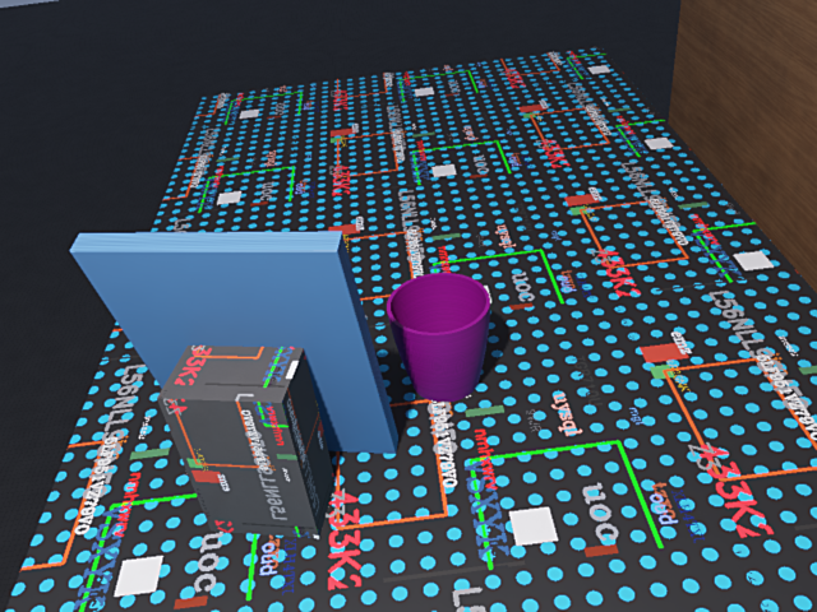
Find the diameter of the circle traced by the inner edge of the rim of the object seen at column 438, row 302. 3 inches
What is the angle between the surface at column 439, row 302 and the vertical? 7 deg
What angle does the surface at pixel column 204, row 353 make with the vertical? 90 deg
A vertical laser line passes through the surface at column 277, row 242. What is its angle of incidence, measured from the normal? 13 deg
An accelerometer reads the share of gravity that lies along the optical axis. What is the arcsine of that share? 37 deg
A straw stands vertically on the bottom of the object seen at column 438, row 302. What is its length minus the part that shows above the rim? 3 inches
